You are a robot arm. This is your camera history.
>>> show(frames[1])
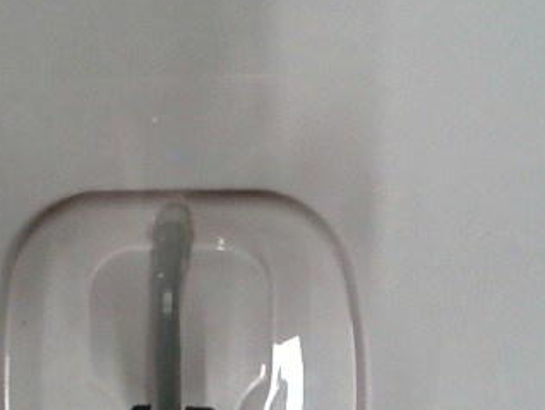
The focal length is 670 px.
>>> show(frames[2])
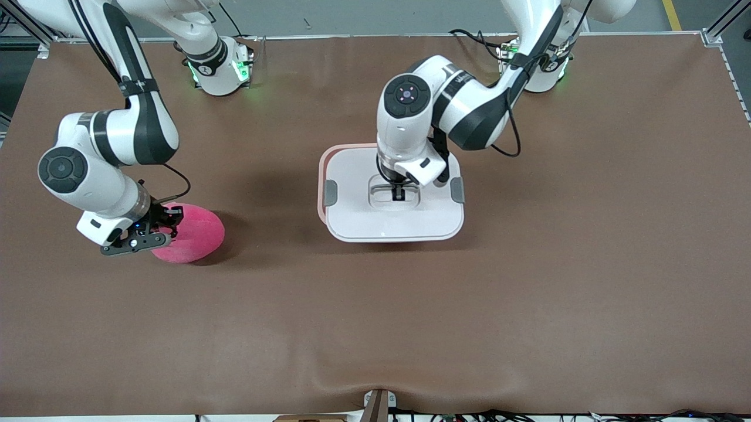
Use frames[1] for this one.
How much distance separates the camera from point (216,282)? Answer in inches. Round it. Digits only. 7
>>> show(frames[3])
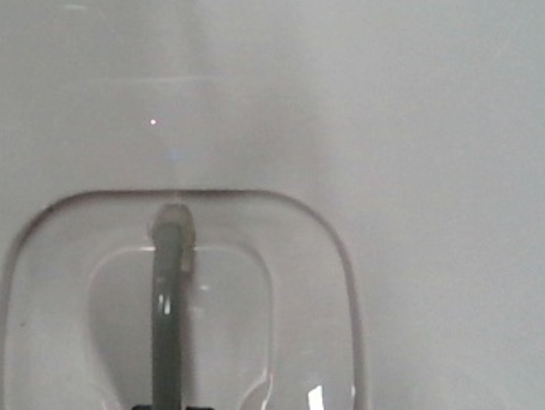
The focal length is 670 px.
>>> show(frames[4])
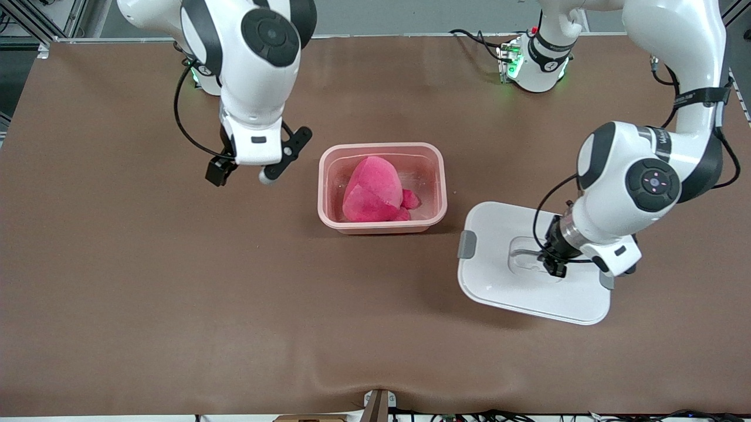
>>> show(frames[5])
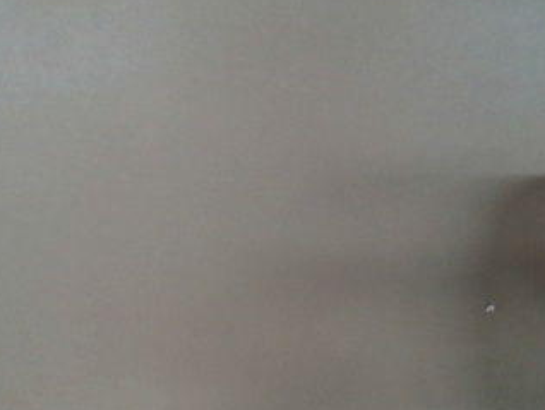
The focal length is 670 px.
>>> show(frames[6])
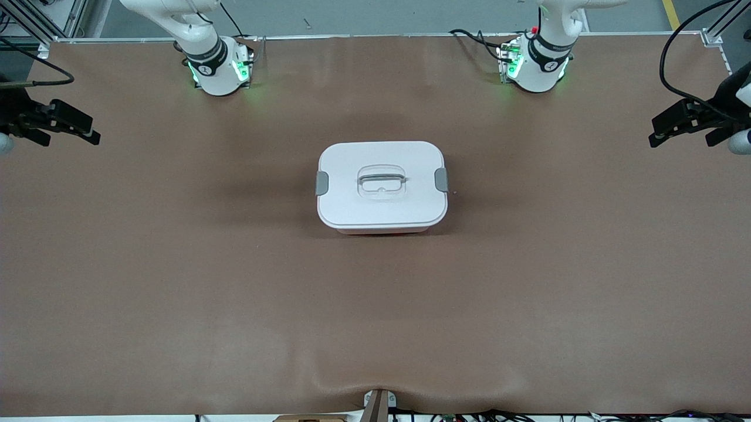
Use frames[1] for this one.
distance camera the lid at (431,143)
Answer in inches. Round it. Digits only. 7
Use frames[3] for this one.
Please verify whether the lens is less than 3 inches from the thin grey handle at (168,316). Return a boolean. false
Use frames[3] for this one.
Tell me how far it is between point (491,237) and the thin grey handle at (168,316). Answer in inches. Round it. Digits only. 3
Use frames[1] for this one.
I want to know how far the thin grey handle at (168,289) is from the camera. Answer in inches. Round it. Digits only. 6
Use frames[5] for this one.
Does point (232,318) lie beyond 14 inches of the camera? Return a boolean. true
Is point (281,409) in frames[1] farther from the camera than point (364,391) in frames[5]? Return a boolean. false
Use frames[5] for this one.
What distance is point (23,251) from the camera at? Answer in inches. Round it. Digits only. 25
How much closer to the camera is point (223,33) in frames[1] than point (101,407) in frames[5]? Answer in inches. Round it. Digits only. 19
